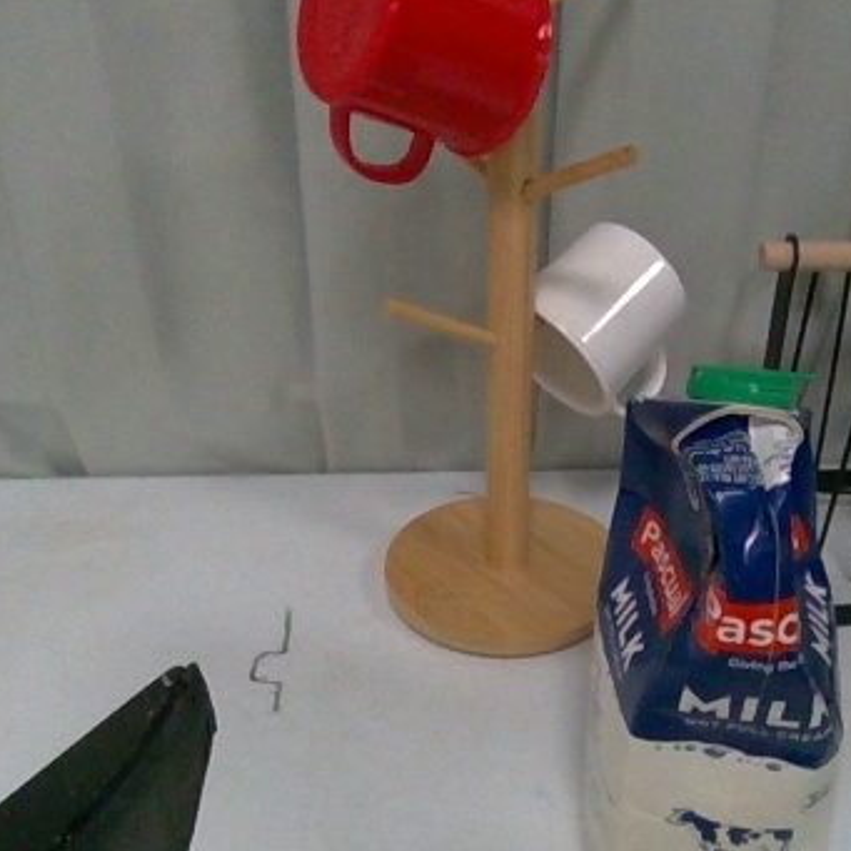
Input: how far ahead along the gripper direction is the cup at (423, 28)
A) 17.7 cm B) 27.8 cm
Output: B) 27.8 cm
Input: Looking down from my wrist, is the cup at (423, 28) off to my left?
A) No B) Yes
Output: B) Yes
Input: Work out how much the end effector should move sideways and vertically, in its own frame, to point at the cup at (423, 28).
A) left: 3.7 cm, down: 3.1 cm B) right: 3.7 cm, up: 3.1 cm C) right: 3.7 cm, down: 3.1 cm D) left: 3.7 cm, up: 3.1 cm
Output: D) left: 3.7 cm, up: 3.1 cm
